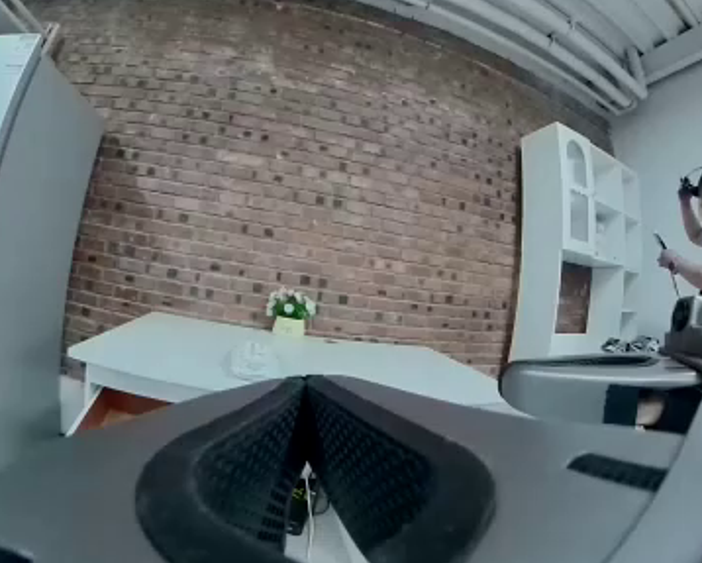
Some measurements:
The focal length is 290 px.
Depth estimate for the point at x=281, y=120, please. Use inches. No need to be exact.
45 in.
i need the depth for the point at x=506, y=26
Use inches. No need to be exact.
51 in or so.
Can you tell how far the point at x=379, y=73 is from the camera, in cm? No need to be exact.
I'd estimate 127 cm.
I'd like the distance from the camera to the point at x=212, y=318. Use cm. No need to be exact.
Around 111 cm.
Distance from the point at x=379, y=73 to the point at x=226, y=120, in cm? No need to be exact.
About 80 cm apart.
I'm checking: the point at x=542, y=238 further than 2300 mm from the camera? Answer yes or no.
No
